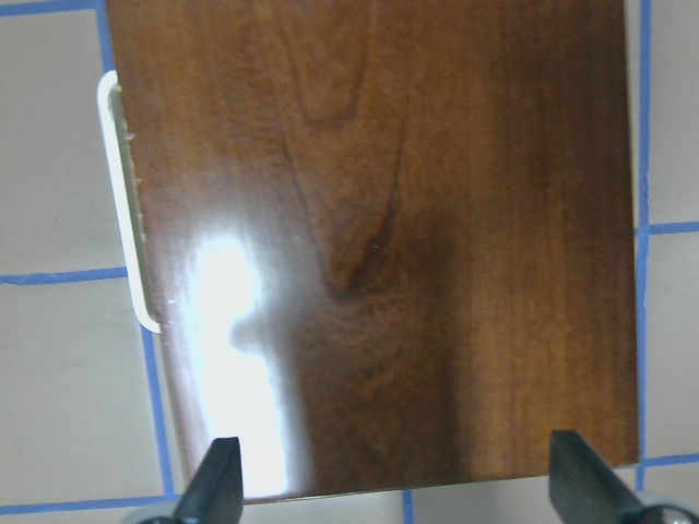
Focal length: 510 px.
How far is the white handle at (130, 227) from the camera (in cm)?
34.9
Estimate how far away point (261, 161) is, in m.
0.263
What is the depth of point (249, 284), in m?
0.272
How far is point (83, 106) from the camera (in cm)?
46.3
